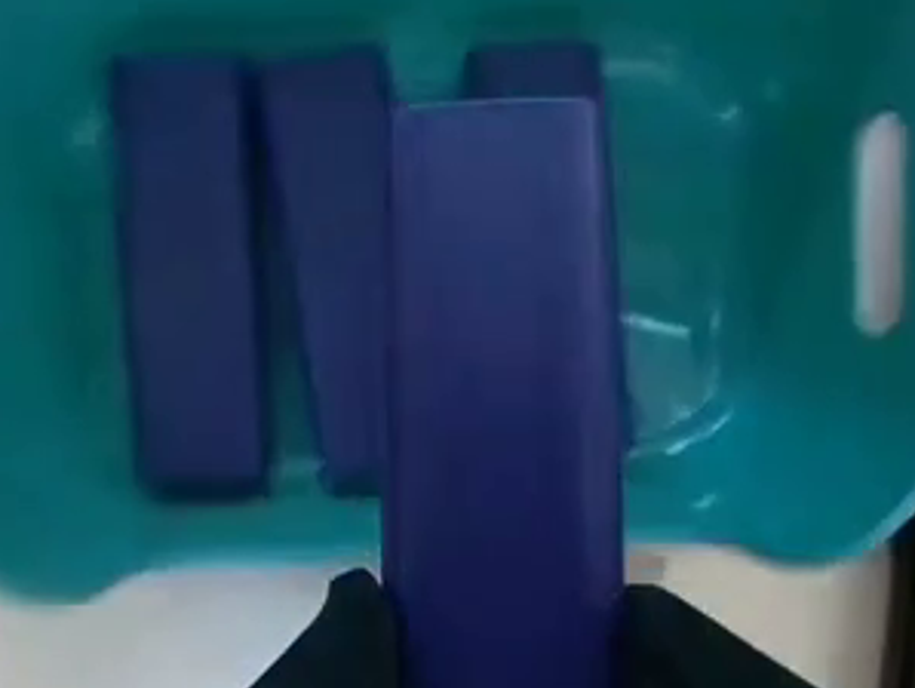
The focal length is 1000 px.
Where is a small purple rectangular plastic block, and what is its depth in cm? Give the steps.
Pixel: (505, 456)
Edges: (386, 479), (617, 476)
Span in pixels = sqrt((617 - 386)^2 + (479 - 476)^2) = 231 px
Physical span: about 2.2 cm
Distance = focal length * physical span / span in pixels = 1000 * 2.2 / 231 = 9.5 cm
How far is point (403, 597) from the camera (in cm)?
9.6
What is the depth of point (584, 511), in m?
0.10
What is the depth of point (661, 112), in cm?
19.2
